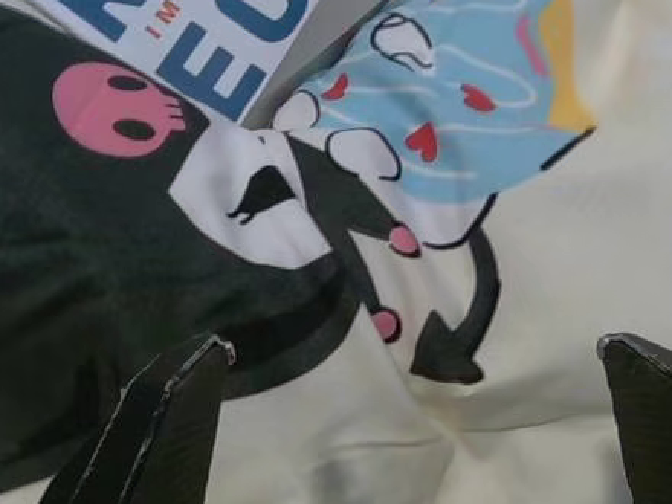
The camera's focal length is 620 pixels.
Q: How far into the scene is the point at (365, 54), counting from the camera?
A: ~24.4 cm
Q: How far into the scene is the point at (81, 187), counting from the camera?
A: ~19.1 cm
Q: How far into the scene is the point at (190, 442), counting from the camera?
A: ~8.8 cm
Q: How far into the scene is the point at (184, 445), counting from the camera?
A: ~8.5 cm
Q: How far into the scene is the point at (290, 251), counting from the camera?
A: ~18.7 cm
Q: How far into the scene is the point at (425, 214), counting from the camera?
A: ~20.9 cm
